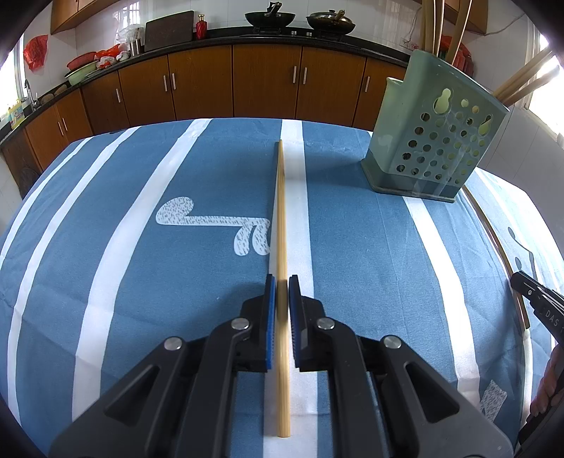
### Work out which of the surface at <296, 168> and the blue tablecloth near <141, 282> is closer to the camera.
The blue tablecloth near <141, 282>.

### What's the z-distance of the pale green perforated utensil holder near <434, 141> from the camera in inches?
6.0 in.

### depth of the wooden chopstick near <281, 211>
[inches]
6.7 in.

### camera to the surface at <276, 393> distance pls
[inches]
3.6 in.

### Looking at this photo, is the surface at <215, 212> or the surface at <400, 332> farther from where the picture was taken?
The surface at <215, 212>.

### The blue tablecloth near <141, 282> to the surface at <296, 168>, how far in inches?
6.9 in.

